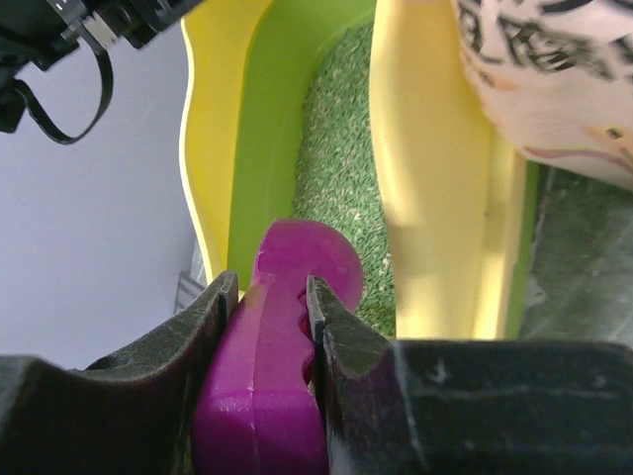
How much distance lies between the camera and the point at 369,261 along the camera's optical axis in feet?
1.151

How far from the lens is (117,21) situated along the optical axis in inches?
5.04

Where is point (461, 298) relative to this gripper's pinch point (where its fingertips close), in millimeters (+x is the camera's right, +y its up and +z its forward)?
(81, -10, 54)

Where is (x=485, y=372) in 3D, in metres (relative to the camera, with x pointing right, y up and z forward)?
(0.013, -0.011, 0.035)

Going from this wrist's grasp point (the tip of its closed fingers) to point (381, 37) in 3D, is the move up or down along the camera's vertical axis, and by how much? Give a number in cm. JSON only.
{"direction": "up", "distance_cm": 10.6}

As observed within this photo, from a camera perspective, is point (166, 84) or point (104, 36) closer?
point (104, 36)

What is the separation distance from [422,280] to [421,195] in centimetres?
3.9

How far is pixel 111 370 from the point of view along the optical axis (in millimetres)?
64

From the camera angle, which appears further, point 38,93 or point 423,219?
point 38,93

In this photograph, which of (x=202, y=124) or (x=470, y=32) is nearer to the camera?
(x=470, y=32)

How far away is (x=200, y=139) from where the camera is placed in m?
0.374

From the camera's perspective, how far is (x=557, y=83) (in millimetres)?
120

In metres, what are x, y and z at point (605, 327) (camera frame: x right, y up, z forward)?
(0.159, -0.049, 0.244)

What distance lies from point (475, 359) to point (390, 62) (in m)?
0.177

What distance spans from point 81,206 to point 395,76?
1.747ft

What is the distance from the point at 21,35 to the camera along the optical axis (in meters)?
0.153

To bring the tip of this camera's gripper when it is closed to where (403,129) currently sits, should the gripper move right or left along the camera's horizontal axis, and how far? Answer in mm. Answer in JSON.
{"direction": "right", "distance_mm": 52}

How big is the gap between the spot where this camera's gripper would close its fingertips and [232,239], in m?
0.271

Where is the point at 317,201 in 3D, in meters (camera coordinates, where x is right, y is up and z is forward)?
(0.001, 0.035, 0.417)

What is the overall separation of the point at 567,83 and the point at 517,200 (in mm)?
91

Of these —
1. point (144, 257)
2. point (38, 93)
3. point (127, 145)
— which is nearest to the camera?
point (38, 93)

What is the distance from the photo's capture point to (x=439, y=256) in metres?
0.198

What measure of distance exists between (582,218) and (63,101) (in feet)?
1.924

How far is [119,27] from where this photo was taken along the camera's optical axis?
0.129m

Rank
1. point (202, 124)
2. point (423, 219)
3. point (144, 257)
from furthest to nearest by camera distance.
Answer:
1. point (144, 257)
2. point (202, 124)
3. point (423, 219)

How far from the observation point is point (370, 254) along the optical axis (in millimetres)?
351

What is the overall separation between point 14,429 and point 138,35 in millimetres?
145
